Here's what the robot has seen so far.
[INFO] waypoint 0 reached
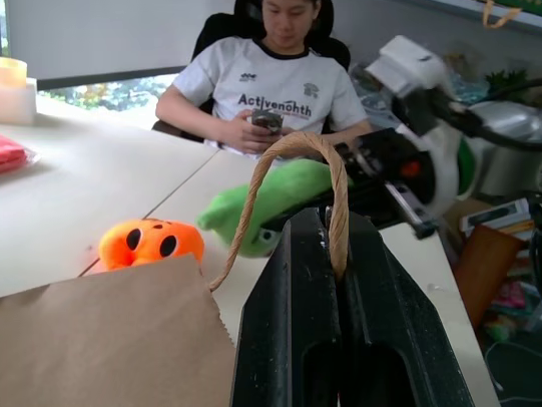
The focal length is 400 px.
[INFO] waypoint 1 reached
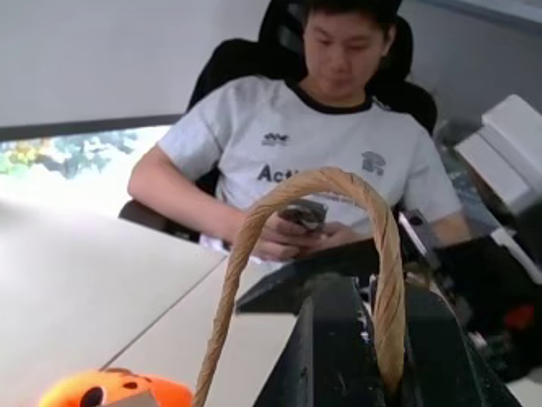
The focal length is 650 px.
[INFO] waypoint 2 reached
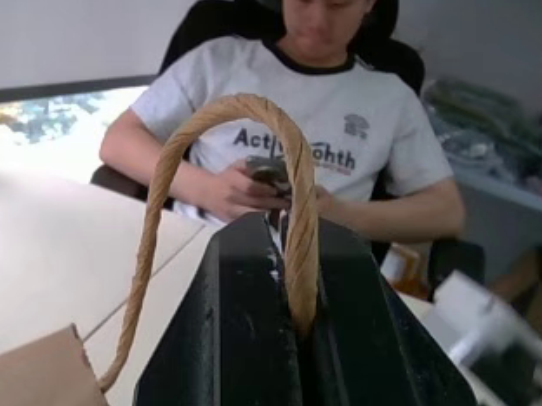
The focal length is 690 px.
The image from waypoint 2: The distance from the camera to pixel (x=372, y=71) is 1226 mm.
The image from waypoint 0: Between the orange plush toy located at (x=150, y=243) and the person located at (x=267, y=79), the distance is 804 mm.
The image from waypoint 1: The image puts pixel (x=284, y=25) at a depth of 1262 mm.
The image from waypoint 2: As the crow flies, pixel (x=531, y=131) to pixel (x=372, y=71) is 523 mm.
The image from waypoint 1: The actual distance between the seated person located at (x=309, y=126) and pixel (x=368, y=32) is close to 186 mm.
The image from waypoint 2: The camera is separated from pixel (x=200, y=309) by 71 mm.
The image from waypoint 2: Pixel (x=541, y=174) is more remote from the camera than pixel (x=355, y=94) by 316 mm.
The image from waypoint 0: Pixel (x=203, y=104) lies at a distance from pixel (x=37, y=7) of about 431 mm.
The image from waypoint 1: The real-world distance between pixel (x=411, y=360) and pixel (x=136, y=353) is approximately 454 mm.
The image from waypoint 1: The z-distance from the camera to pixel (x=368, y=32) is 1058 mm.
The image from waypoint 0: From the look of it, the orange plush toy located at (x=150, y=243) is 362 mm from the camera.
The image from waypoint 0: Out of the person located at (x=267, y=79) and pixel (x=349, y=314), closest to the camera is pixel (x=349, y=314).
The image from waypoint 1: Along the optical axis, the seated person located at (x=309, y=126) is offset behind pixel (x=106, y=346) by 639 mm.
